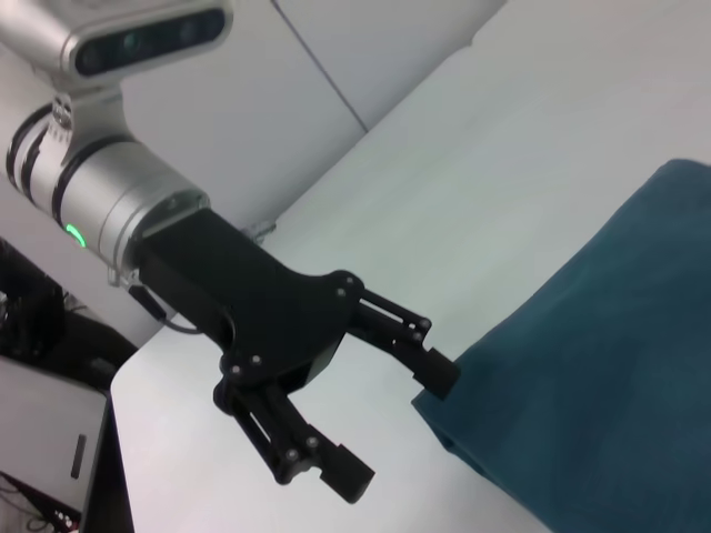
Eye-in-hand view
As the crow flies, pixel (166, 191) to the grey wall at (333, 54) is 0.554 metres.
The distance between the camera and the grey wall at (333, 54) comes out to 0.807 metres.
The distance between the camera and pixel (553, 197) comes out to 0.523 metres.
